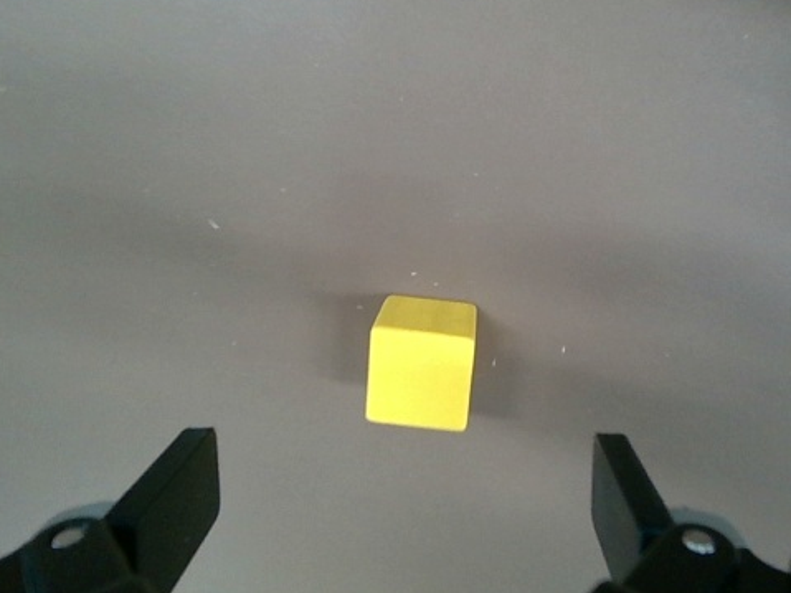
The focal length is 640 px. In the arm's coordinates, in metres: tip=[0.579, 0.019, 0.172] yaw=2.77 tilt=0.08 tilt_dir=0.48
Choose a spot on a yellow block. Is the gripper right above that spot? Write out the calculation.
Yellow block: at (421, 346)
Going straight down, the gripper lands at: (448, 267)
Error right in the image ≈ -0.010 m
Error up in the image ≈ -0.025 m
Image right, in the arm's axes = (cos(yaw), sin(yaw)) = (cos(2.77), sin(2.77)) = (-0.932, 0.363)
Image up, in the arm's axes = (-sin(yaw), cos(yaw)) = (-0.363, -0.932)
Move = error right × image right + error up × image up = -0.010 × (-0.932, 0.363) + (-0.025) × (-0.363, -0.932) = (0.018, 0.020) m
Goal = tip + move = (0.579, 0.019) + (0.018, 0.020) = (0.597, 0.039) m
Distance to move = √(0.018² + 0.020²) = 0.027 m
Lined up (within 0.02 m)? 0.027 ≥ 0.02, so no
